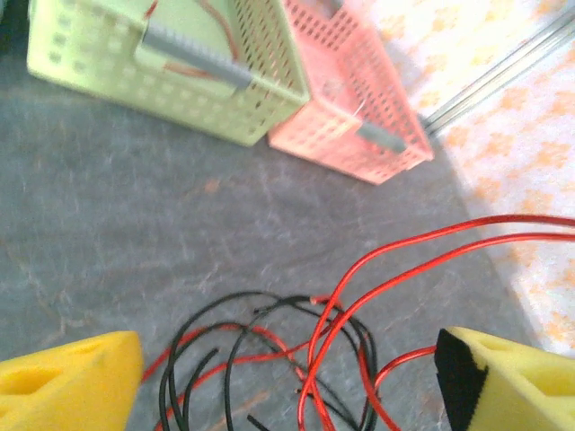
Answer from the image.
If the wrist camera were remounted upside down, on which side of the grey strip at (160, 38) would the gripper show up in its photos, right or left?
Left
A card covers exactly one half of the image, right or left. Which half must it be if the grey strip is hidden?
Left
